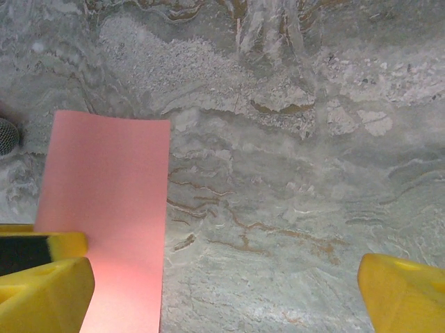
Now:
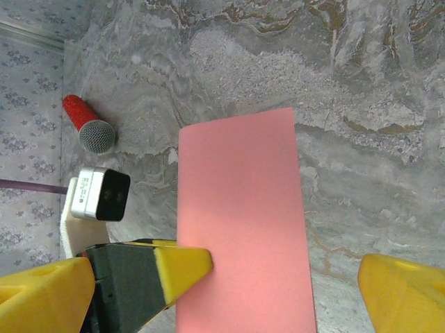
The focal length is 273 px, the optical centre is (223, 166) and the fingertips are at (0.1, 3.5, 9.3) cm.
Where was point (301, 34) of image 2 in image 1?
[209, 22]
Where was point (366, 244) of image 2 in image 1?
[277, 216]
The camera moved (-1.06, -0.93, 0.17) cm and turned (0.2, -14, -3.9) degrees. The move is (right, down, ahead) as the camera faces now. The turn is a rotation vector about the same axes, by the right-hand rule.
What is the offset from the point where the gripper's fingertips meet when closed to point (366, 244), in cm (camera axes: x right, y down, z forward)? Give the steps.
Same point in image 1: (277, 216)
Lens distortion: small, but the parallax is too slight for a reliable depth
Estimated depth ≈ 14.9 cm
Right of the camera = (x - centre x) · depth / focal length = (366 - 223) · 14.9 / 273 = 7.8 cm
Down from the camera = (y - centre y) · depth / focal length = (244 - 166) · 14.9 / 273 = 4.3 cm
Offset = (right, down, depth) - fingertips = (7.8, 4.3, 14.9) - (0.1, 3.5, 9.3) = (7.7, 0.8, 5.6) cm
If I closed now, would that point be between the fingertips? no
